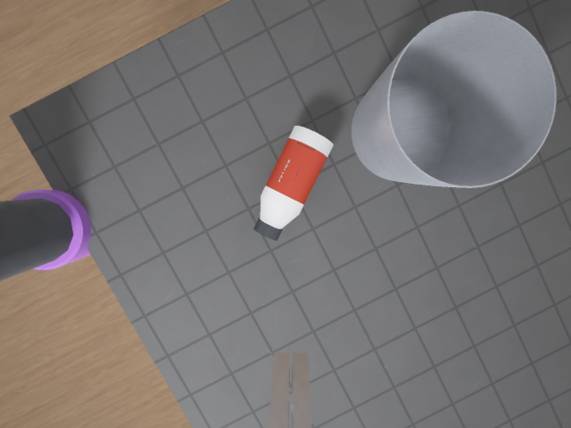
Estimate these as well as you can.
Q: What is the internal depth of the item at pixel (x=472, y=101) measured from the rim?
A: About 5.6 inches
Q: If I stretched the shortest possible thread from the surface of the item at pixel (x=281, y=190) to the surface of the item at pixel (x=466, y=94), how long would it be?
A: About 1.0 inches
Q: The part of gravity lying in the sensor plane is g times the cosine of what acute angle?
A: About 84°
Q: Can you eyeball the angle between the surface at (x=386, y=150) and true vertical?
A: About 2°
